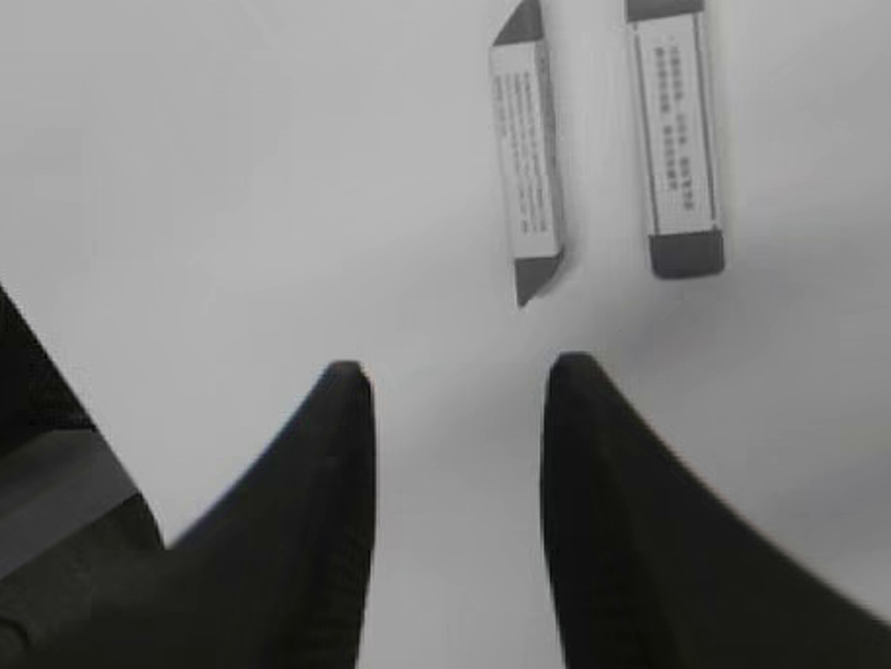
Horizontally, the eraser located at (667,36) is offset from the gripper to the right.
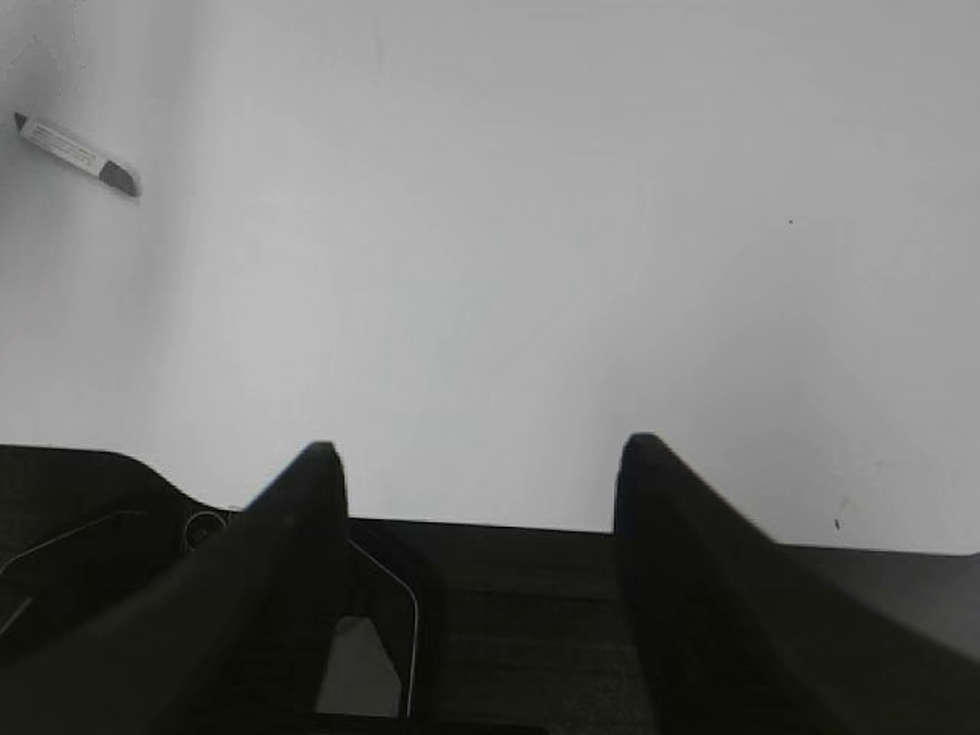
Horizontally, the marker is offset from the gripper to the left.
